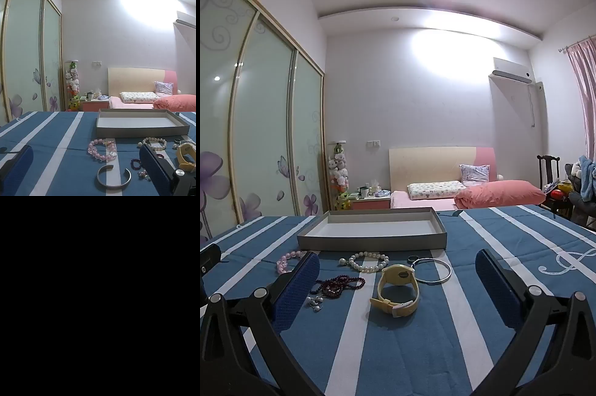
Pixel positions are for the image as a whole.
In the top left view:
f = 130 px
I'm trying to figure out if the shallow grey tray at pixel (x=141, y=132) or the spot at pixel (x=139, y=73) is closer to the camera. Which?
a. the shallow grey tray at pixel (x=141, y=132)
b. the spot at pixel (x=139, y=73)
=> a
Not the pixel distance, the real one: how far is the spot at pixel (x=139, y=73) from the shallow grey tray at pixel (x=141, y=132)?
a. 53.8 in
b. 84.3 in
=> b
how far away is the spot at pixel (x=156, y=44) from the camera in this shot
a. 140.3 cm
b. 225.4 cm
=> b
